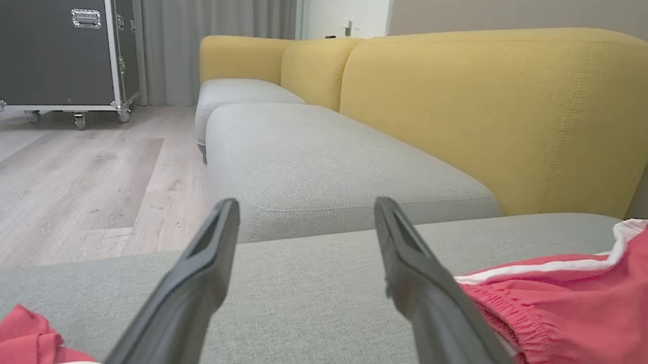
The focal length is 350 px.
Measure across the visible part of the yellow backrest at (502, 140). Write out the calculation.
Actual size ≈ 42.5 cm
Edge pixels: (501, 206), (505, 30)
Size in the image = √((505 - 501)² + (206 - 30)²) = 176 px
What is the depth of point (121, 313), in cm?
27.4
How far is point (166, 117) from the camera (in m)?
2.745
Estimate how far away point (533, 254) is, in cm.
39.6
